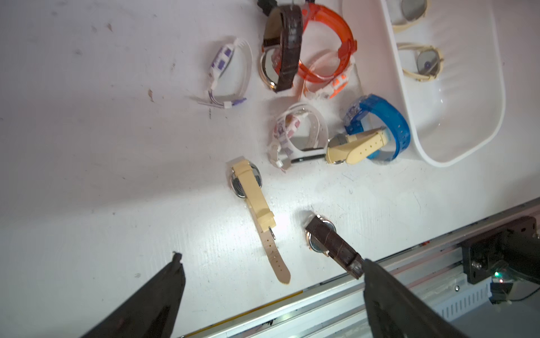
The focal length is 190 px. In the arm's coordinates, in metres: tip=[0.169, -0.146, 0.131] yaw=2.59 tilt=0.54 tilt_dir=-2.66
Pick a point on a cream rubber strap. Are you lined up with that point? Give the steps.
Cream rubber strap: pixel (263, 216)
Spot straight below the gripper: (238, 213)
Offset right in the picture ≈ 0.017 m
Offset up in the picture ≈ 0.006 m
Picture right, in the arm's axes = (cos(yaw), sin(yaw)) = (cos(2.59), sin(2.59)) = (-0.852, 0.524)
Picture up, in the arm's axes = (-sin(yaw), cos(yaw)) = (-0.524, -0.852)
Move = offset right × picture right + offset up × picture up = 0.017 × (-0.852, 0.524) + 0.006 × (-0.524, -0.852) = (-0.018, 0.004) m
Target = tip + move = (0.169, -0.146) + (-0.018, 0.004) = (0.151, -0.142) m
Distance to move = √((-0.018)² + 0.004²) = 0.018 m
Lined up (within 0.02 m)? 0.018 < 0.02, so yes
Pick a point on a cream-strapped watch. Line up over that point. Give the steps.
Cream-strapped watch: pixel (430, 59)
Spot straight below the gripper: (238, 213)
Offset right in the picture ≈ 0.266 m
Offset up in the picture ≈ 0.190 m
Picture right, in the arm's axes = (cos(yaw), sin(yaw)) = (cos(2.59), sin(2.59)) = (-0.852, 0.524)
Picture up, in the arm's axes = (-sin(yaw), cos(yaw)) = (-0.524, -0.852)
Move = offset right × picture right + offset up × picture up = 0.266 × (-0.852, 0.524) + 0.190 × (-0.524, -0.852) = (-0.326, -0.022) m
Target = tip + move = (0.169, -0.146) + (-0.326, -0.022) = (-0.157, -0.168) m
Distance to move = √((-0.326)² + (-0.022)²) = 0.327 m
Lined up to begin with (within 0.02 m)? 0.327 ≥ 0.02, so no
